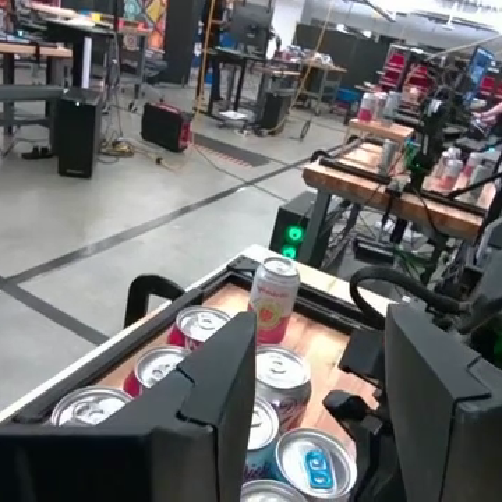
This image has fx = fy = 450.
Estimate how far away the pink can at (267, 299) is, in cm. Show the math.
True size ≈ 6.4 cm
Endpoints: (250, 295), (293, 305)
Apparent size = √((293 - 250)² + (305 - 295)²) = 44 px
Depth = focal length · true size / apparent size = 450 · 6.4 / 44 = 65.5 cm
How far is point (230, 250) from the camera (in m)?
2.962
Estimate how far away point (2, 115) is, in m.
3.571
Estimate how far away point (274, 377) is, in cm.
36.1
